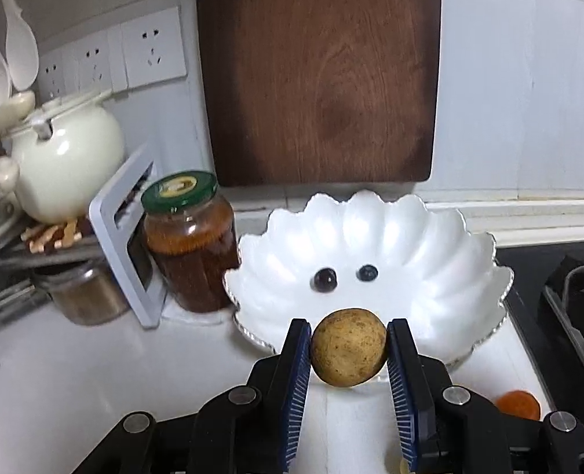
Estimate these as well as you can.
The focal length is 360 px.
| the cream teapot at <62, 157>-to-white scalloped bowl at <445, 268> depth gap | 8 cm |
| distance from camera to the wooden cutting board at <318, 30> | 33 cm |
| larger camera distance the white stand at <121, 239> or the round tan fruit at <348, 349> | the white stand |
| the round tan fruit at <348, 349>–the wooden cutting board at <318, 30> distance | 34 cm |
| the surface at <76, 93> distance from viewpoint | 35 cm |
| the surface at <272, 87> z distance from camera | 37 cm |
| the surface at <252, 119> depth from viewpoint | 40 cm |
